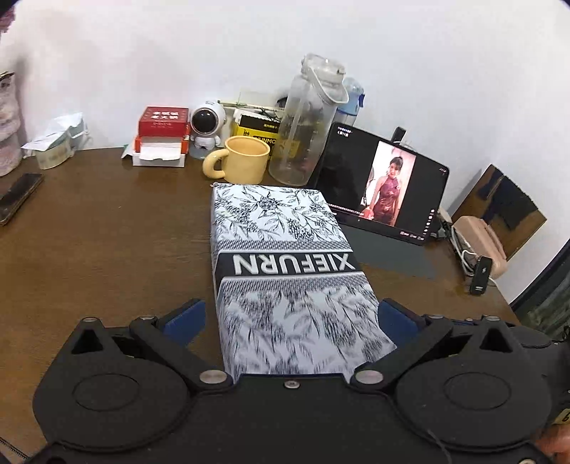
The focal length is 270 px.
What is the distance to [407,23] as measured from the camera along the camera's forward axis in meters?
0.496

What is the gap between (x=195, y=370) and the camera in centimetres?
6.2

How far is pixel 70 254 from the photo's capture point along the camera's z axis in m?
0.289

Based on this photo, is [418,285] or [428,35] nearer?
[418,285]

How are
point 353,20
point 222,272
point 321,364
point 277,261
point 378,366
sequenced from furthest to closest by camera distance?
1. point 353,20
2. point 277,261
3. point 222,272
4. point 321,364
5. point 378,366

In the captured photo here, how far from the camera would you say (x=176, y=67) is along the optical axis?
0.457m

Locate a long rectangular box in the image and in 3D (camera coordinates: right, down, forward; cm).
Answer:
[281,250], at (-1.1, 1.6, 28.0)

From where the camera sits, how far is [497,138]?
36.35 inches

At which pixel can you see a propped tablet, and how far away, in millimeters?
[381, 189], 504 millimeters

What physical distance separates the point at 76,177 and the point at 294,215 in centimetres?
46.1

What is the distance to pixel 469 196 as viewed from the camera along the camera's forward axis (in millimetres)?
1040

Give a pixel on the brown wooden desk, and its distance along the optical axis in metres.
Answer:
[99,243], 0.324 metres

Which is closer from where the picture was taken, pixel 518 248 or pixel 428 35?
pixel 428 35

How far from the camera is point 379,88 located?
2.099 ft

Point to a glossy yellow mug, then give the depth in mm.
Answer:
[245,162], 490 mm

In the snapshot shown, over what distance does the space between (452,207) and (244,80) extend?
1.126 m

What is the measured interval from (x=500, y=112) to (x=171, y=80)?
125.0 cm

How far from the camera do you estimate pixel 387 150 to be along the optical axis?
479 millimetres

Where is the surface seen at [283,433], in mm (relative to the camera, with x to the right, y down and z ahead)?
(-2, 40, 42)

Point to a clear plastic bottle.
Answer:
(306,125)

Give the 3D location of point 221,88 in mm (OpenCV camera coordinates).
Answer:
(-163, -336, 531)

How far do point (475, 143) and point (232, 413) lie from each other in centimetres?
125.3
